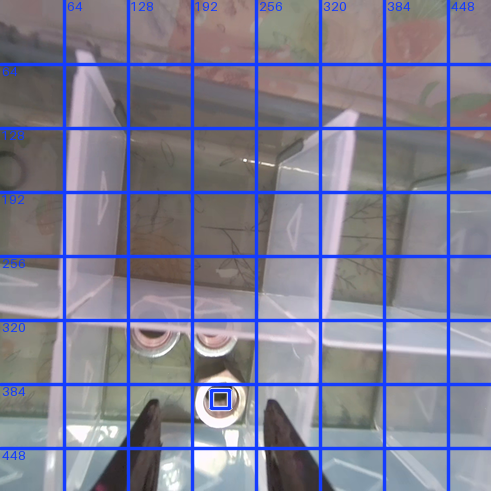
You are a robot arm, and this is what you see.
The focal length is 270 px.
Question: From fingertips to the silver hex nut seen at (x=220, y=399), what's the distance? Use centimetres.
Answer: Around 4.3 centimeters, I'd say.

